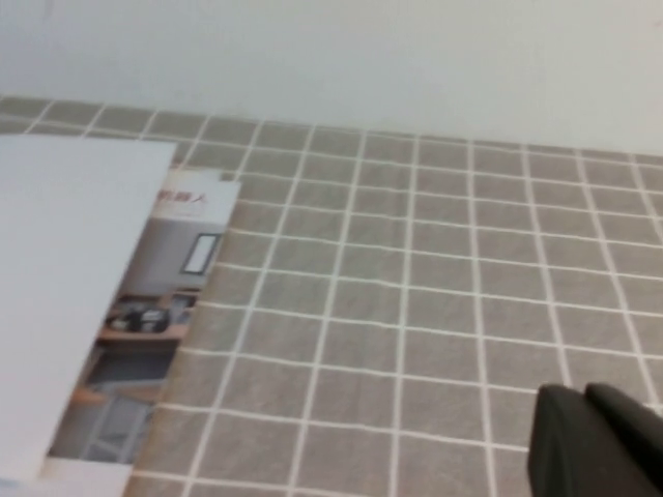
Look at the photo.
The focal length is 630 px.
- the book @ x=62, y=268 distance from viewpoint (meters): 0.39
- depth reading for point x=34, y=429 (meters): 0.30
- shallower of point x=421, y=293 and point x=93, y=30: point x=421, y=293
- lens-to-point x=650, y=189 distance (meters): 0.55
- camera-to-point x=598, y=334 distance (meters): 0.41
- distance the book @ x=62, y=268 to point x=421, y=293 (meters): 0.23
